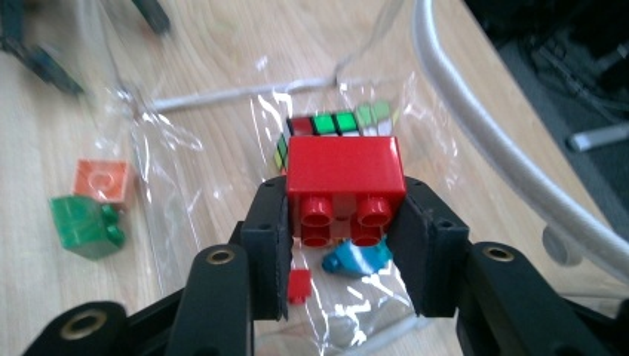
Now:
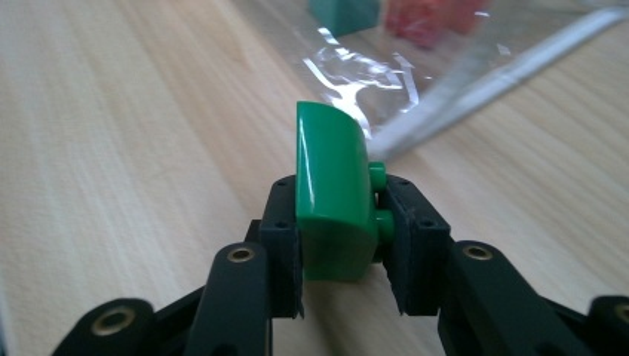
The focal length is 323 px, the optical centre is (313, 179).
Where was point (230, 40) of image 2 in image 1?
[132, 278]
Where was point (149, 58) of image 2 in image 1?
[59, 285]
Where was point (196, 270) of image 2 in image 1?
out of view
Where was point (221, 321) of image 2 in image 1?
on the gripper
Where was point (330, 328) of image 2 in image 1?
out of view
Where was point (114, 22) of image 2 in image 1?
[43, 232]
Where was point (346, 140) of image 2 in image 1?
moved
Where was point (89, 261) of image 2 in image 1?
out of view
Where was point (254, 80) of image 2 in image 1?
hidden
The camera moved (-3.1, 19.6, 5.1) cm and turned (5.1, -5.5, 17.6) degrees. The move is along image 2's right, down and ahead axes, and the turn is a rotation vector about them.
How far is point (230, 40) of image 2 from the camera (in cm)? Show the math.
Match in image 1: (132, 278)
Lens distortion: small
With the camera's turn undone = (132, 278) rotated by (-5.1, 5.5, -17.6) degrees = (206, 351)
Disparity in y = 351 - 40 = 311 px
Pixels from centre = 351 - 179 = 172 px
Depth = (focal length × move down - pixels from centre × move ahead) / disparity = (323 × 19.6 - 172 × 5.1) / 311 = (6330.8 - 877.2) / 311 = 5453.6 / 311 = 17.5 cm
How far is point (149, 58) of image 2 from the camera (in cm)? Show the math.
Match in image 1: (59, 285)
Lens distortion: small
With the camera's turn undone = (59, 285) rotated by (-5.1, 5.5, -17.6) degrees = (142, 377)
Disparity in y = 377 - 58 = 319 px
Pixels from centre = 377 - 179 = 198 px
Depth = (focal length × move down - pixels from centre × move ahead) / disparity = (323 × 19.6 - 198 × 5.1) / 319 = (6330.8 - 1009.8) / 319 = 5321 / 319 = 16.7 cm
